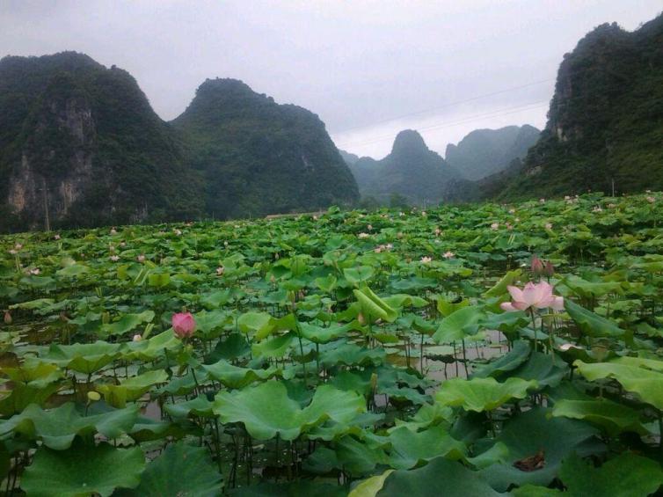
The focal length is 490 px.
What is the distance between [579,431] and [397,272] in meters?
2.98

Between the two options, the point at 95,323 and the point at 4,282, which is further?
the point at 4,282

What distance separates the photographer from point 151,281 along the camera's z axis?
124 inches

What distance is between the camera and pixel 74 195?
118 feet

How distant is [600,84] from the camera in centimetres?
3253

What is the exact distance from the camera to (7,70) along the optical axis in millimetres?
43312

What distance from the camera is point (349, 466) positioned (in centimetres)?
103

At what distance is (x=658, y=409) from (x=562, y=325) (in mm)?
1761

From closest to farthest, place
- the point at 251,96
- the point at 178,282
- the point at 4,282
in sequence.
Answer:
the point at 178,282 → the point at 4,282 → the point at 251,96

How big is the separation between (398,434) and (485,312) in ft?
3.01

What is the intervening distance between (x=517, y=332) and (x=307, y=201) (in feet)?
153

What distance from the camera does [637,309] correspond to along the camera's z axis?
8.95 feet

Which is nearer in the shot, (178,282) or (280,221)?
(178,282)

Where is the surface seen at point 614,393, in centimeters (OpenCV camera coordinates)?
(80, 41, 138)

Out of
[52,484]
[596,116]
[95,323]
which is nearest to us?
[52,484]

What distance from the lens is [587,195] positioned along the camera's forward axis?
455 inches

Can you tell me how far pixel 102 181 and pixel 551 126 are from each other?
109 feet

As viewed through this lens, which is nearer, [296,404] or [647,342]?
[296,404]

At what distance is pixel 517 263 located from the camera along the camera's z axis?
5.25 m

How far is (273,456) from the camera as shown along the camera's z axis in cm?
147

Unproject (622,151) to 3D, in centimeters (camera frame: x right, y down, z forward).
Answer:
(1612, -537, 2692)

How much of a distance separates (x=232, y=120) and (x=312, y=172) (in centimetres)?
1084

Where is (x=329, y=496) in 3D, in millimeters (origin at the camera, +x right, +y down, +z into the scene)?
(-5, 538, 1052)
